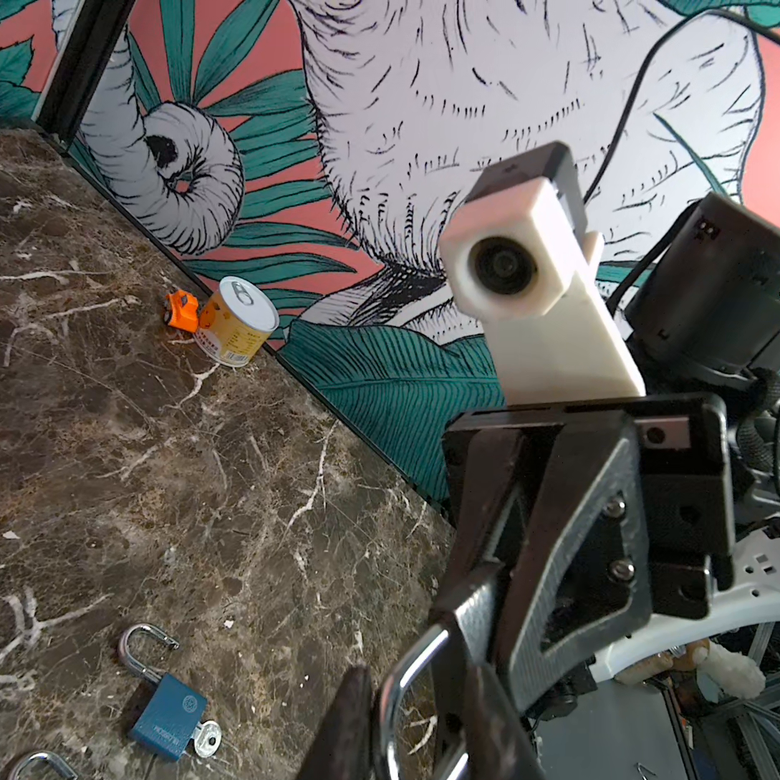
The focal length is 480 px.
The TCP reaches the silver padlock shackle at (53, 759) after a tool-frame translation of 19.6 centimeters to the left, 18.9 centimeters down and 9.8 centimeters forward.
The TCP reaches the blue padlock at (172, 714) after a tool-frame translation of 15.1 centimeters to the left, 21.0 centimeters down and 13.6 centimeters forward.
